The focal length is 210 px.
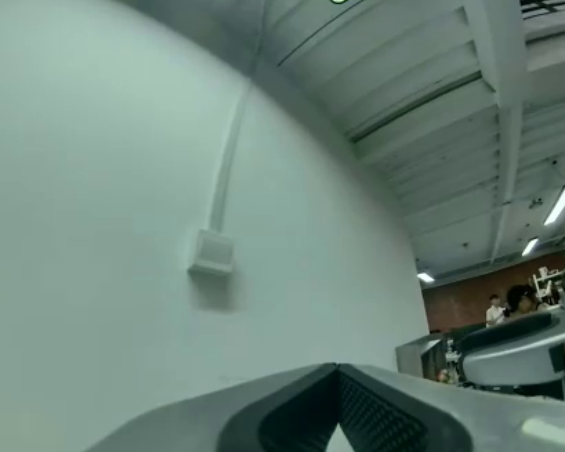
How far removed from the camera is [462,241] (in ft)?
10.075

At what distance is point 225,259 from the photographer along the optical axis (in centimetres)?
44.6

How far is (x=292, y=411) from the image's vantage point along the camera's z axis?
60mm

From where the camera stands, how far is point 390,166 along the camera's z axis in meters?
1.810

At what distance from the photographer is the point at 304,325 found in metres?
0.565

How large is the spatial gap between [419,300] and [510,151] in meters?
1.619

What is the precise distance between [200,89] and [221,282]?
61.7cm

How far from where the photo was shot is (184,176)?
19.87 inches

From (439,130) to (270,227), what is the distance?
5.645 feet

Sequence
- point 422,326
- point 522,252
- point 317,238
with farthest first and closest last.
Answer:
point 522,252 > point 422,326 > point 317,238

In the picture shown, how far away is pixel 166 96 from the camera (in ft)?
1.793

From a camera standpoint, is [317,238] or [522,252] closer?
[317,238]

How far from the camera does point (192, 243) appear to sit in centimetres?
44.7

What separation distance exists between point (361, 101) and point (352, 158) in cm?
40.4

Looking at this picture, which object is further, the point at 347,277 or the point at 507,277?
the point at 507,277

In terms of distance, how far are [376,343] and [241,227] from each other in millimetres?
773

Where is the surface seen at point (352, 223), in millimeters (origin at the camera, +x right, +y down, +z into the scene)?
(361, -20, 1044)

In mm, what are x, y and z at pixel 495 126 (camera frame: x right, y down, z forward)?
(1745, -979, 1180)

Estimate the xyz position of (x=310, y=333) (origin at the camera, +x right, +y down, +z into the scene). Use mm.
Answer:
(72, 318, 563)

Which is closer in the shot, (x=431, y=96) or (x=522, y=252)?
(x=431, y=96)

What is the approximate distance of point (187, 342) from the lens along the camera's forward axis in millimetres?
359

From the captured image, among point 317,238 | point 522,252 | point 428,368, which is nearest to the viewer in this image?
point 317,238

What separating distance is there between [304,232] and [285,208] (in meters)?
0.110
